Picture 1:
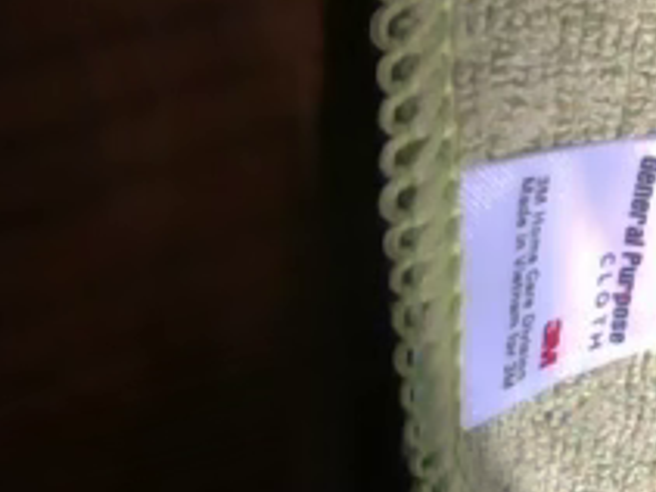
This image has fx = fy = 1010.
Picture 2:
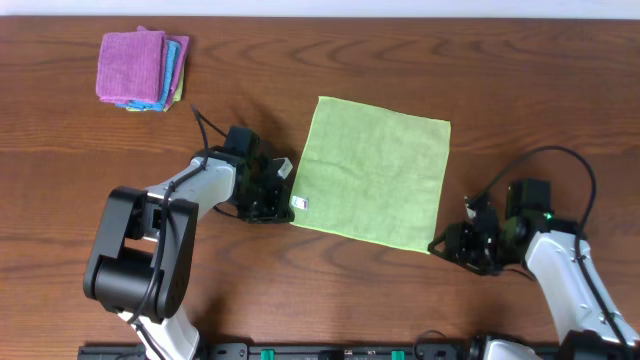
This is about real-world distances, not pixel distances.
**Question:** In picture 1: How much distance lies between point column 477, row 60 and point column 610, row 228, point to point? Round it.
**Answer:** Approximately 0.02 meters

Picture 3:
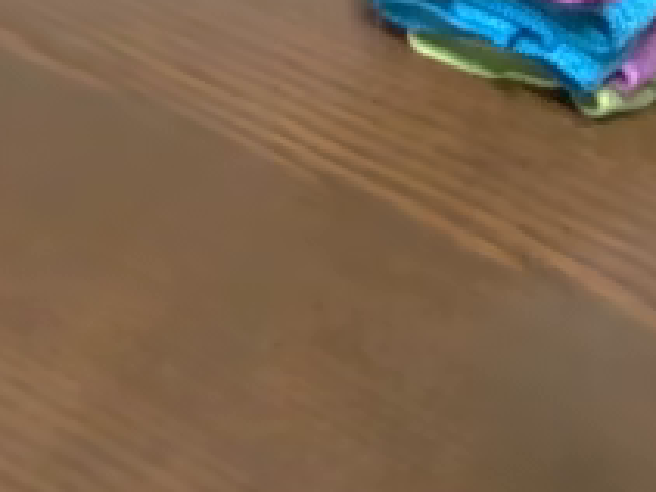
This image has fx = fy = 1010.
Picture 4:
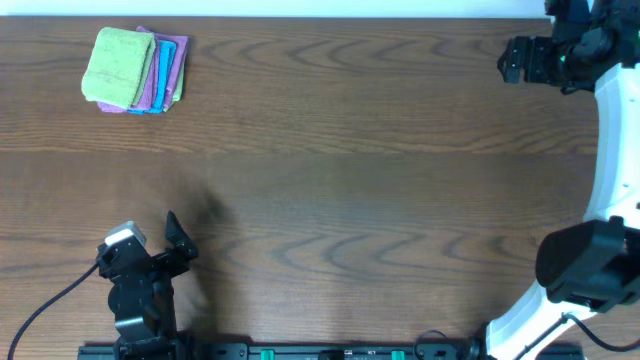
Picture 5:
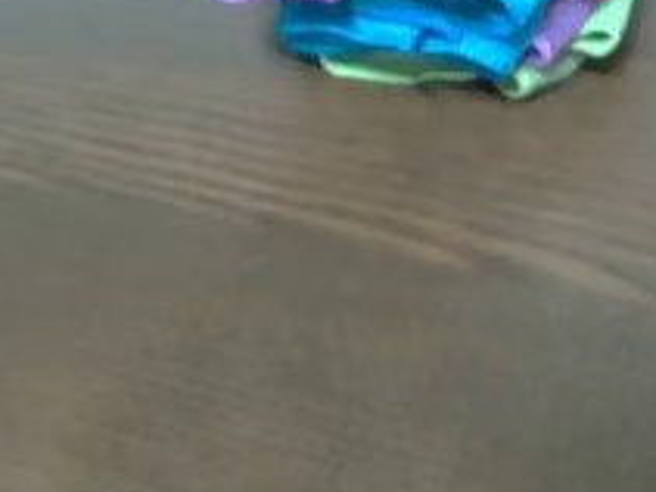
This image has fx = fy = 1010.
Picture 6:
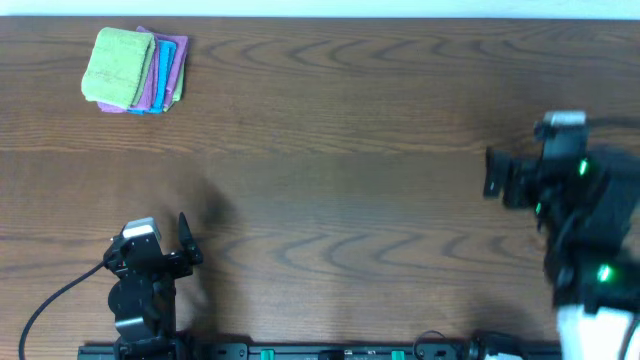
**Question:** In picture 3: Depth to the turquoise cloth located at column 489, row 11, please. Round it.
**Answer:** Approximately 0.37 meters

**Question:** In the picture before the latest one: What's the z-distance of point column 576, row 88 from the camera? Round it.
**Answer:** Approximately 0.40 meters

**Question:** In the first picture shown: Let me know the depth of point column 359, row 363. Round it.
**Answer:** Approximately 0.08 meters

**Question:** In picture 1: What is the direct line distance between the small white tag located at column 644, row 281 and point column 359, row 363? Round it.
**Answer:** Approximately 0.03 meters

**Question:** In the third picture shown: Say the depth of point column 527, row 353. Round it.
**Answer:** Approximately 0.30 meters

